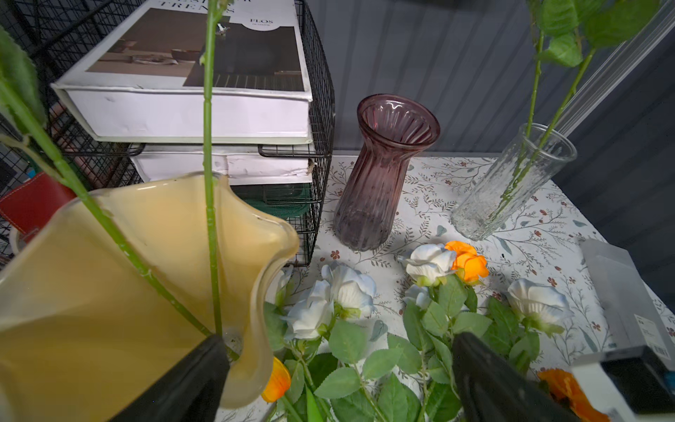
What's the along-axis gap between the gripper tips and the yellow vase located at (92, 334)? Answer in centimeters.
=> ~3.0 centimeters.
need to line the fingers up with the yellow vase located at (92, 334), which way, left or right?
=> Left.
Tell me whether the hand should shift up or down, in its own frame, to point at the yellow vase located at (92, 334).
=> Down.
